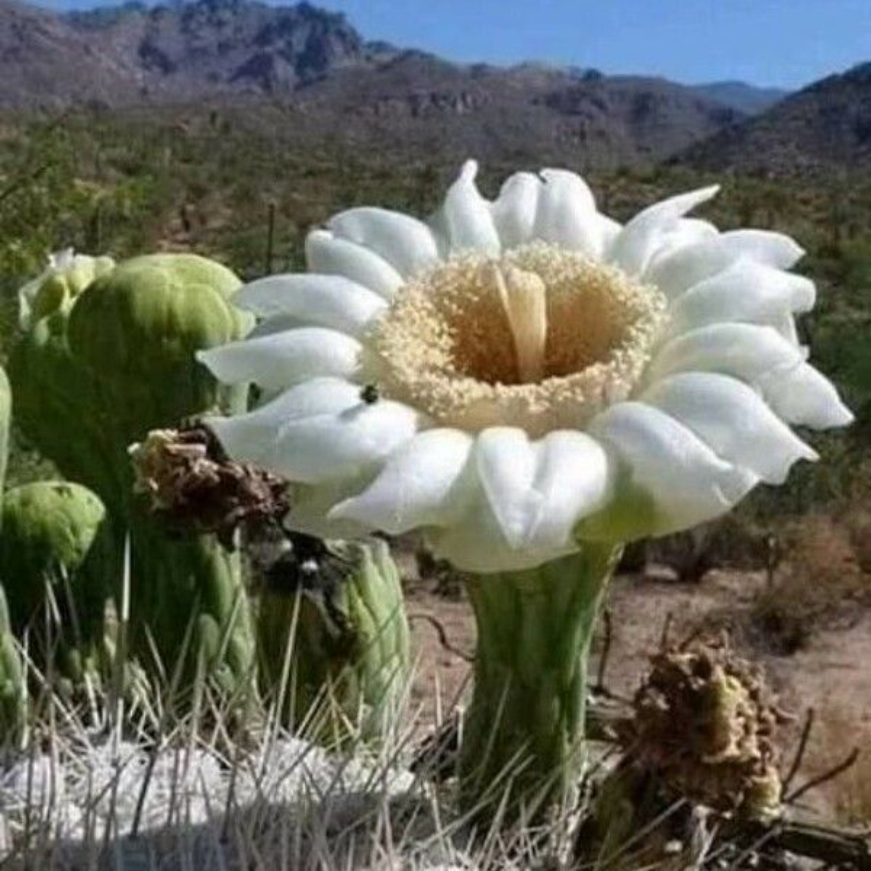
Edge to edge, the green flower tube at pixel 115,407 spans 0.04 metres.
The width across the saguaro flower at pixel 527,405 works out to 0.10 metres.
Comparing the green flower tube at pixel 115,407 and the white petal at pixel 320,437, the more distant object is the green flower tube.
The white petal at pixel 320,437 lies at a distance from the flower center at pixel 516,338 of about 0.05 metres.
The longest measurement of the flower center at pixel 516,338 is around 0.05 metres.
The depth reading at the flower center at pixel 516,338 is 0.48 metres.
